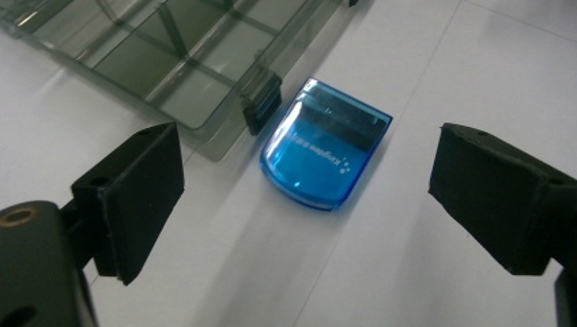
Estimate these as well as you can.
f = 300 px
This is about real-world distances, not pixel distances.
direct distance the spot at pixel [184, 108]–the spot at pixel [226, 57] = 4 cm
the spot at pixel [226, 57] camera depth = 19 cm
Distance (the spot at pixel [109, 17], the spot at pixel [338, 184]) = 19 cm
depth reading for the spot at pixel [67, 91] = 18 cm
